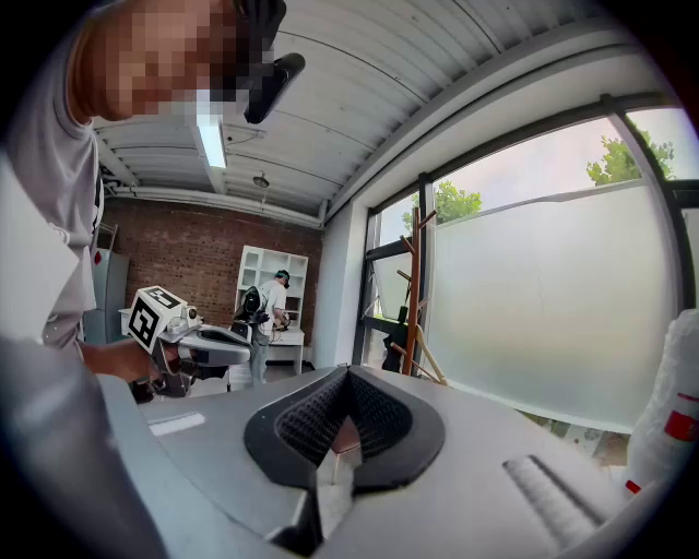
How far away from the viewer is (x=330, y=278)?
244.7 cm

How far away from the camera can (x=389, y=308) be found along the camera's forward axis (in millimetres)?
1813

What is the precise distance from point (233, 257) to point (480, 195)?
10.714 ft

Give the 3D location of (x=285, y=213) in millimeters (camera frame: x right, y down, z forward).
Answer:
(-1018, -1103, 2417)

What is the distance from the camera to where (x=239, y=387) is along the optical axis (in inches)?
67.66

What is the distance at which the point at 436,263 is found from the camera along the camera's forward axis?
132.0 centimetres

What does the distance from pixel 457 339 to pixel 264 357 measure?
1.985m

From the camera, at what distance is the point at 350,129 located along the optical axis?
127.6 cm

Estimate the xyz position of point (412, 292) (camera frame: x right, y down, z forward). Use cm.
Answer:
(24.1, 3.5, 61.9)

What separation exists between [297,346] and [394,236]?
2.172 meters

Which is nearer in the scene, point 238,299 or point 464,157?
point 464,157

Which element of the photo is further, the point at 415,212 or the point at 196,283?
the point at 196,283

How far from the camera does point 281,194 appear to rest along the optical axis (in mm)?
2500

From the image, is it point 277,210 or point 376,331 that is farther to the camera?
point 277,210

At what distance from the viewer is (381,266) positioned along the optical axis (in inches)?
79.12

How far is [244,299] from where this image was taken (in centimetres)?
168.6

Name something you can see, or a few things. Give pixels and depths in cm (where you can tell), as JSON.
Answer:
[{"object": "white shelving", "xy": [268, 268], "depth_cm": 240.5}, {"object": "chair seat", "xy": [341, 442]}]

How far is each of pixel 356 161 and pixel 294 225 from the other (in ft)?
5.252
